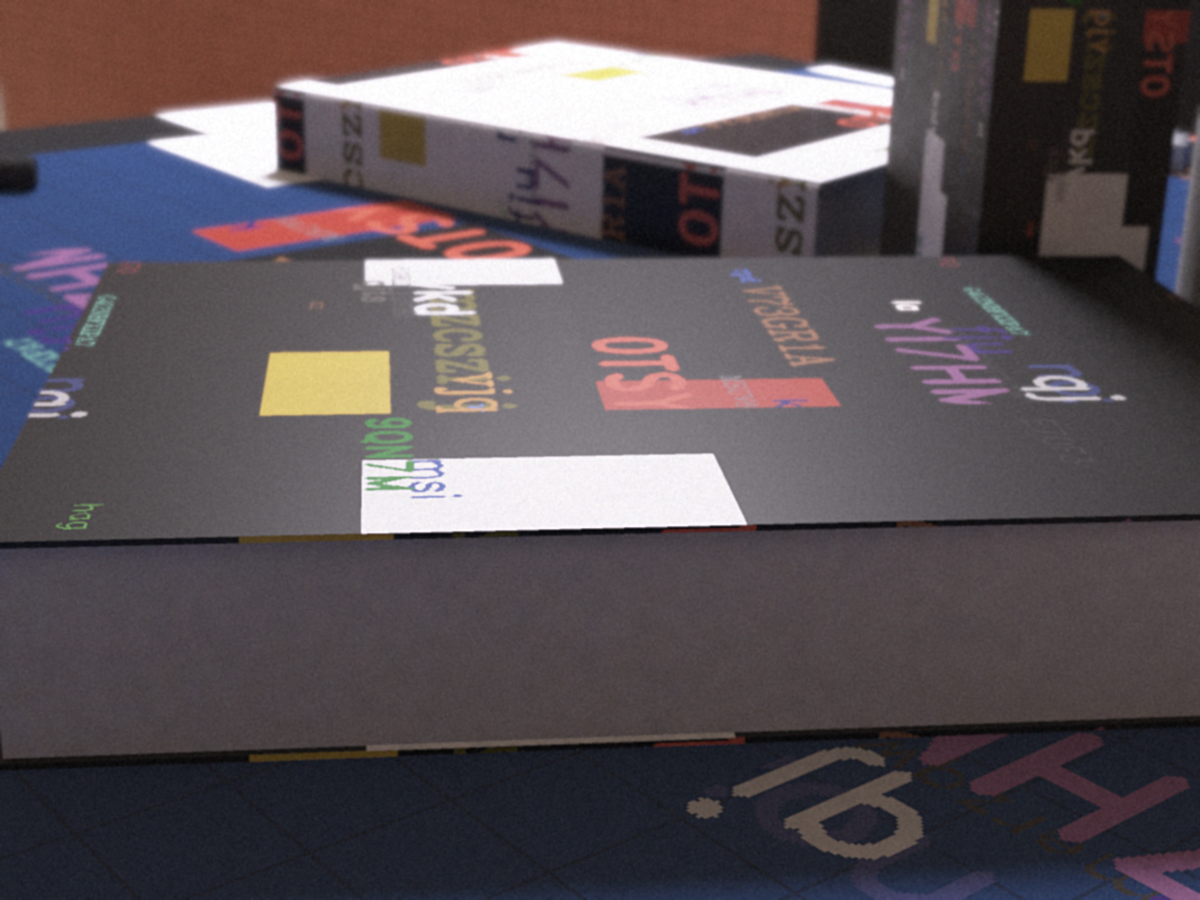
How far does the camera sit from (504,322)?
333mm

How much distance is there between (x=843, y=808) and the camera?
0.800ft

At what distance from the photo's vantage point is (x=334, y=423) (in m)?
0.281

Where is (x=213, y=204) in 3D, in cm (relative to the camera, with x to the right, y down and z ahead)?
(-11.5, -7.3, 55.9)

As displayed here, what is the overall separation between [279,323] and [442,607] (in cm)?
9.9

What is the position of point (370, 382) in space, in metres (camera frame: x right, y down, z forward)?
(-0.037, -0.011, 0.300)

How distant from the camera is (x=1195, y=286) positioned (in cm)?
41.9

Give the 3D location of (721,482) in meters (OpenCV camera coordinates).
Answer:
(0.017, 0.005, 0.262)

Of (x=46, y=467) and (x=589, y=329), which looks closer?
(x=46, y=467)

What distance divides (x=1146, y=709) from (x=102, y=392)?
164mm

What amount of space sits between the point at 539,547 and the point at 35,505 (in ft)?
0.220

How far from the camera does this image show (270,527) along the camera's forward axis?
0.798ft

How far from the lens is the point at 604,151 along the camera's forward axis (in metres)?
0.520

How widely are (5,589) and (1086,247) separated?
10.03 inches

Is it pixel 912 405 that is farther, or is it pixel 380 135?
pixel 380 135

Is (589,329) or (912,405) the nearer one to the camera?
(912,405)

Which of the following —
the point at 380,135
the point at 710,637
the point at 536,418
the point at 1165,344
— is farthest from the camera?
the point at 380,135

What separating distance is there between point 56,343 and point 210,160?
0.674ft

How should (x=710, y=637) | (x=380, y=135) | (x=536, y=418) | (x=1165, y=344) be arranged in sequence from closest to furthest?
(x=710, y=637)
(x=536, y=418)
(x=1165, y=344)
(x=380, y=135)

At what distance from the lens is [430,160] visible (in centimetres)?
56.3

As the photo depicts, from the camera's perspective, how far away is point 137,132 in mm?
661

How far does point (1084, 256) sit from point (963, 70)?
56 millimetres

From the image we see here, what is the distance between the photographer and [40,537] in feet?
0.782
